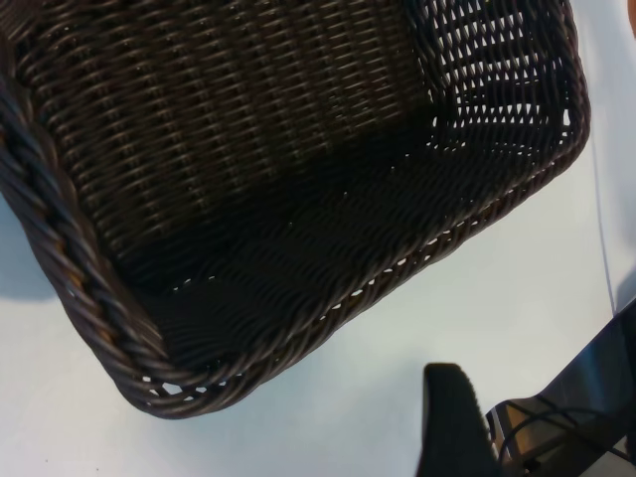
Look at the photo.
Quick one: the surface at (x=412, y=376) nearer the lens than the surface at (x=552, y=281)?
Yep
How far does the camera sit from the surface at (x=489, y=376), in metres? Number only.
0.421
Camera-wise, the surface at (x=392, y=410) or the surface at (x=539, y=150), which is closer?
surface at (x=539, y=150)
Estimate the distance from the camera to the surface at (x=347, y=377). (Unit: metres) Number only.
0.329
